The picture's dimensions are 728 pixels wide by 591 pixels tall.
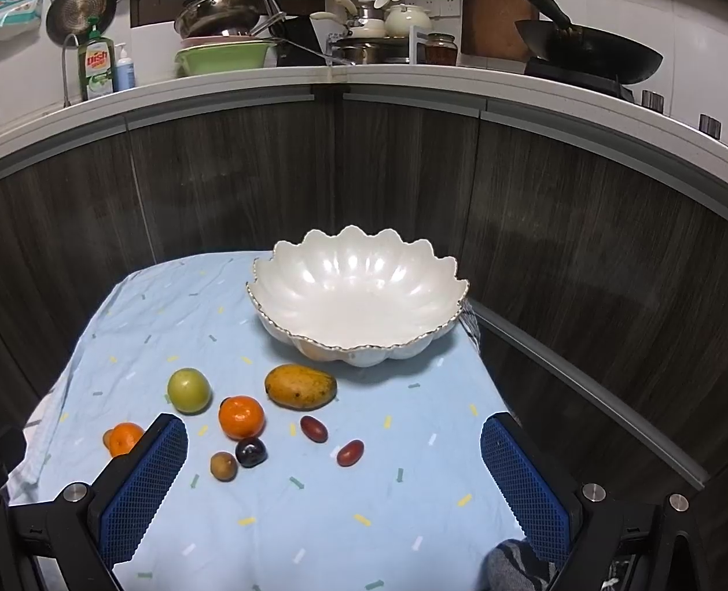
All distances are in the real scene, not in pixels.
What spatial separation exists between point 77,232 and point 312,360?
0.509 metres

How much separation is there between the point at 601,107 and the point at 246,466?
1.796 feet

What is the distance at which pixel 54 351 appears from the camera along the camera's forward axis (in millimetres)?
542

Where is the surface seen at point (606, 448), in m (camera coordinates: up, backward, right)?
(-0.245, -0.454, 0.410)

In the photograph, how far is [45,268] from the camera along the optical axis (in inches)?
18.58

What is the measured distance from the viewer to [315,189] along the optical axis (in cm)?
81.3

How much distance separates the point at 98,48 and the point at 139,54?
0.513 feet

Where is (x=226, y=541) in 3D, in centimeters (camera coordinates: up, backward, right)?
(-20.5, -22.9, -11.0)

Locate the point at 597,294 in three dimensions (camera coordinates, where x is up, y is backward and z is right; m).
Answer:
(0.005, -0.422, 0.327)

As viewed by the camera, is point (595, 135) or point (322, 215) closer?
point (595, 135)

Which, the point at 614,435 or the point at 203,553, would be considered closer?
the point at 203,553

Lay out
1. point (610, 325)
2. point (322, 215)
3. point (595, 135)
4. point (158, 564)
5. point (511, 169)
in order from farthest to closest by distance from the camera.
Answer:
point (322, 215) > point (511, 169) > point (610, 325) > point (595, 135) > point (158, 564)

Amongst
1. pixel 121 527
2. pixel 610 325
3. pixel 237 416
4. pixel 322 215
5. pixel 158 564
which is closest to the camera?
pixel 121 527

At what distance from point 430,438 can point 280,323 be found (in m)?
0.234

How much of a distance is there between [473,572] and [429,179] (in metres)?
0.577

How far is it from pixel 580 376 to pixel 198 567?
55.6 cm

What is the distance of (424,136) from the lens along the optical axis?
1.879ft

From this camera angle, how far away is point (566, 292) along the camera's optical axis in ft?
1.524

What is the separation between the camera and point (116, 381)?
0.359 meters

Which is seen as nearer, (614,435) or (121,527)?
(121,527)

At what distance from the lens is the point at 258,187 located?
0.716m

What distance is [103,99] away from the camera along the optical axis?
40.9 centimetres

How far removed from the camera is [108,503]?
0.177ft
